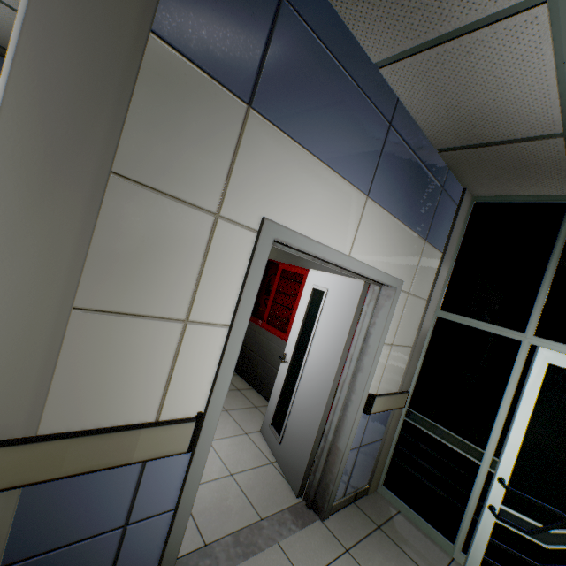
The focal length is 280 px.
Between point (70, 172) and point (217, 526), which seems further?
point (217, 526)

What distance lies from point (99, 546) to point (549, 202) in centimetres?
390

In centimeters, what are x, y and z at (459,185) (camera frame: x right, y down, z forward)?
(173, -96, 277)

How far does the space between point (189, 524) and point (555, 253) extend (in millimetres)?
3611

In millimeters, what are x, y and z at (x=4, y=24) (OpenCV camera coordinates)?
(-2382, -2216, 2424)

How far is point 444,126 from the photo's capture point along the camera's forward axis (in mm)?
2025

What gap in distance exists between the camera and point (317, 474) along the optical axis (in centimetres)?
253

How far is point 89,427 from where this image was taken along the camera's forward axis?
3.70 feet

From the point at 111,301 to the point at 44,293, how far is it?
203mm

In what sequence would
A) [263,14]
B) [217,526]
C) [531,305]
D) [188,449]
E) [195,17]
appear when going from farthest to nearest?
[531,305], [217,526], [188,449], [263,14], [195,17]

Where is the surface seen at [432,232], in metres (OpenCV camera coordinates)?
(1.39, -0.47, 2.63)

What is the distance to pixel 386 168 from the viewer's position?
1.98 metres

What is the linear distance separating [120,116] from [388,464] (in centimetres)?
367

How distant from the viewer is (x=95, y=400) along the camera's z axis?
1.12m

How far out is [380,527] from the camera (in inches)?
101

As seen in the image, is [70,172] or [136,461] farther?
[136,461]

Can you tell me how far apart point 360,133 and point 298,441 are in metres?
2.70

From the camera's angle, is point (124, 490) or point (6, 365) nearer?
point (6, 365)

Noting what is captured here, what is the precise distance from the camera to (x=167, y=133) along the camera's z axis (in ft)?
3.53

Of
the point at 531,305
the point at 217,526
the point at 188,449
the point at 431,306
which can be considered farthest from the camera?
the point at 431,306

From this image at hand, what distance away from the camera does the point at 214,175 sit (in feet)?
4.01

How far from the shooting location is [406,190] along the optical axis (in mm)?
2199

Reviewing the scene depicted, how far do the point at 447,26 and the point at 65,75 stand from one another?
163 centimetres
